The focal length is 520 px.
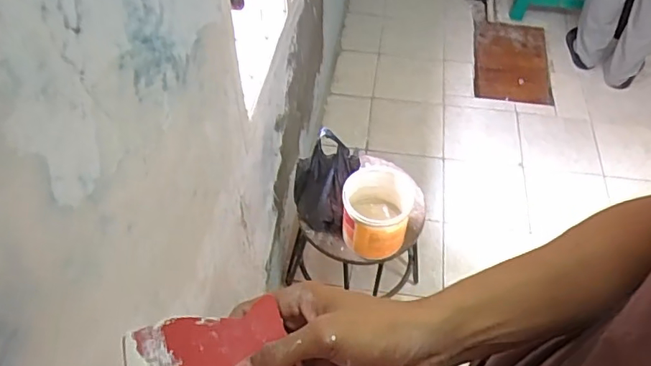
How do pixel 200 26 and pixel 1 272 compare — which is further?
pixel 200 26

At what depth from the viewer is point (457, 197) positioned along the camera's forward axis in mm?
1937

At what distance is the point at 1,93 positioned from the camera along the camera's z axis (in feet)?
1.23

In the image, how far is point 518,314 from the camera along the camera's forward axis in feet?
1.19

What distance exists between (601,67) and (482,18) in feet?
2.00

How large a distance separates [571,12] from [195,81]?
2.35 metres

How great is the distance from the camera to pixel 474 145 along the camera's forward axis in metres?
2.09

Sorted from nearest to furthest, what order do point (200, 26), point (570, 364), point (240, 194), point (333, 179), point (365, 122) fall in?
point (570, 364) < point (200, 26) < point (240, 194) < point (333, 179) < point (365, 122)

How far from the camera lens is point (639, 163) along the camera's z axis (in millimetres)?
1921

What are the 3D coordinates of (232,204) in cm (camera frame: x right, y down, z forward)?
(-18.2, 4.3, 101.7)

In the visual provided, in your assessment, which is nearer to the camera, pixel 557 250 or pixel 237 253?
pixel 557 250

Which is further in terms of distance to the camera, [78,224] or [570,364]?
[78,224]

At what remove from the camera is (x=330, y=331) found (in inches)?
12.41

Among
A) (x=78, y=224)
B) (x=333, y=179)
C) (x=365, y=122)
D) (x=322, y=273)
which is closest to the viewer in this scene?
(x=78, y=224)

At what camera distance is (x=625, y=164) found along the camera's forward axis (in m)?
1.93

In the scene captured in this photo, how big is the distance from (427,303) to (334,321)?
0.07 meters

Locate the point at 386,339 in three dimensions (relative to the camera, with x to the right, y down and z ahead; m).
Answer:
(0.038, 0.097, 0.321)

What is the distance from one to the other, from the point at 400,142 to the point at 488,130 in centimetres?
37.0

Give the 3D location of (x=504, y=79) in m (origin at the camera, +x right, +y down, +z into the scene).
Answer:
(0.814, -0.473, 2.371)

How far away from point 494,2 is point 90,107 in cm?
250.9

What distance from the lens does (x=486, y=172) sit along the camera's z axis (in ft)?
6.59

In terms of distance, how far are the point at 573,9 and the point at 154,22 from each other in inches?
94.90

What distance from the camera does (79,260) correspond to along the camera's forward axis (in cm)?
52.1
